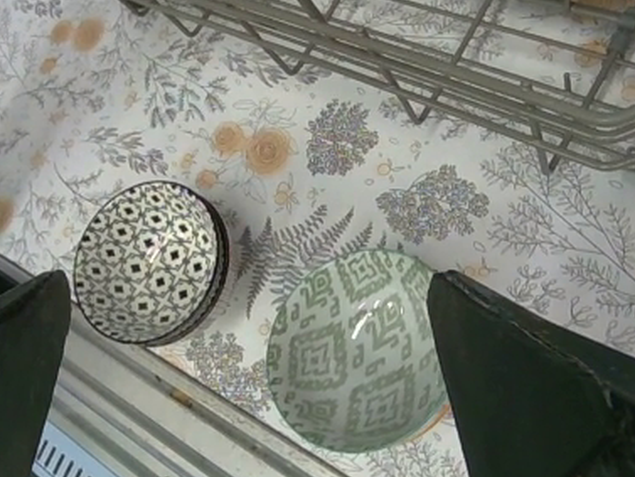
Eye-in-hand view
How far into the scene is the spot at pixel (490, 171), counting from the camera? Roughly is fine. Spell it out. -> Four hundred fifty millimetres.
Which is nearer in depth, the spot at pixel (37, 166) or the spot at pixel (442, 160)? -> The spot at pixel (442, 160).
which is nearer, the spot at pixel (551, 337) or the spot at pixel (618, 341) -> The spot at pixel (551, 337).
